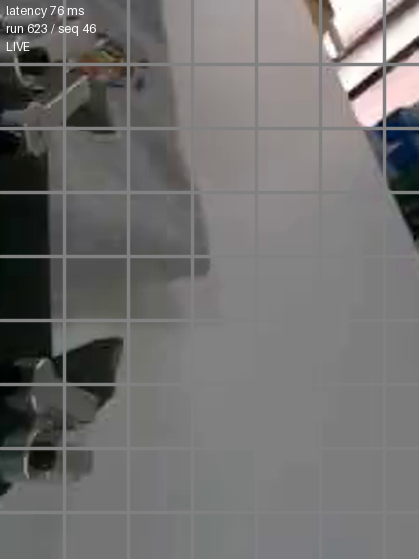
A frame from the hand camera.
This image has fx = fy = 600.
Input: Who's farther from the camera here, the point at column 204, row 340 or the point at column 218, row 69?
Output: Ranking the point at column 204, row 340 and the point at column 218, row 69 by depth, the farther comes out as the point at column 218, row 69.
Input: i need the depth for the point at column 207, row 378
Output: Relative to the camera, the point at column 207, row 378 sits at a depth of 28.2 cm.
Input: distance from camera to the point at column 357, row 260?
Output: The point at column 357, row 260 appears at a camera distance of 41.1 cm.
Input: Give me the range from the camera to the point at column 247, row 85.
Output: From the viewpoint of this photo, the point at column 247, row 85 is 42.5 cm away.
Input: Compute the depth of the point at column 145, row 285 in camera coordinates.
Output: The camera is separated from the point at column 145, row 285 by 28.3 cm.
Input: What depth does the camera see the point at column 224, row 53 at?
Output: The estimated depth of the point at column 224, row 53 from the camera is 42.4 cm.
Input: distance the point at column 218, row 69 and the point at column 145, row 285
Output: The Euclidean distance from the point at column 218, row 69 to the point at column 145, row 285 measures 19.9 cm.
